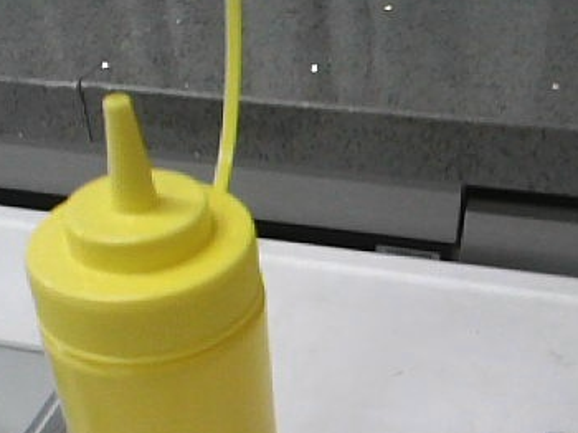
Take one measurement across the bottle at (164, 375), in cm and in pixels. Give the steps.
True size ~ 5.7 cm
Endpoints: (60, 395), (268, 357)
Apparent size = sqrt((268 - 60)**2 + (395 - 357)**2) = 211 px
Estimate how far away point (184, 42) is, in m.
0.519
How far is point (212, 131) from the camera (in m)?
0.463
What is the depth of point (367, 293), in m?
0.457
